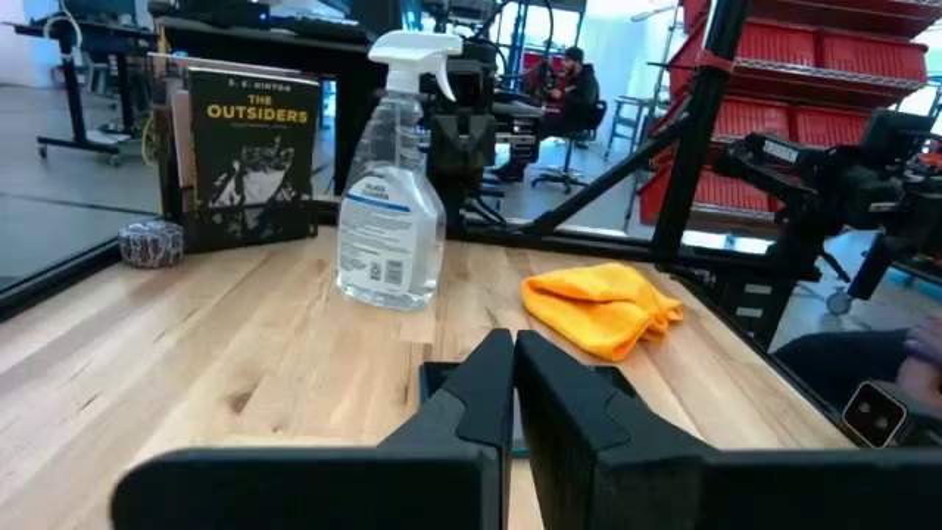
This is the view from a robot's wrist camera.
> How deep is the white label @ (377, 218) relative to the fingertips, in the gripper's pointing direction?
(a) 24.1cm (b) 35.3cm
b
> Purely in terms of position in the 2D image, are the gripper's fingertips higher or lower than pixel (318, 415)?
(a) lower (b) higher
b
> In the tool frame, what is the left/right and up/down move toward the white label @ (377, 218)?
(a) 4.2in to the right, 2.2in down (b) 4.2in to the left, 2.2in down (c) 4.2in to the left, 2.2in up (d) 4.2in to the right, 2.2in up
b
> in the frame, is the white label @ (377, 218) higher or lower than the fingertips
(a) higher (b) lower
a
